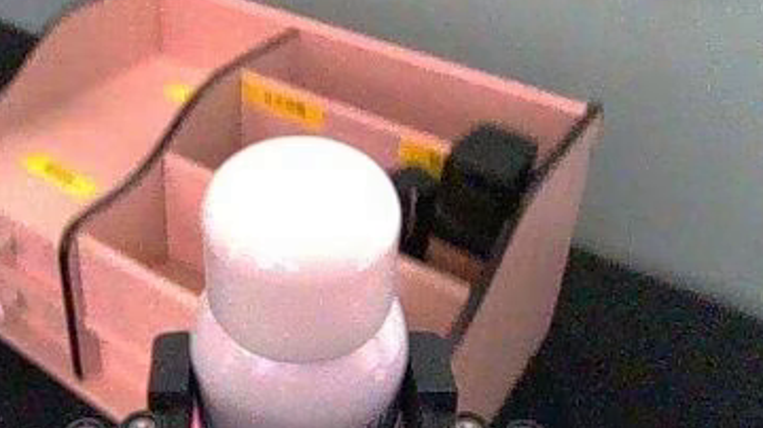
Query: How wide do my fingers need to spread to hold the cap located at (x=299, y=208)?
Result: 3.0 centimeters
Query: How far apart are the cap located at (x=299, y=208) and the bottle located at (x=299, y=329) in real space, point to point?
Result: 2.0 centimeters
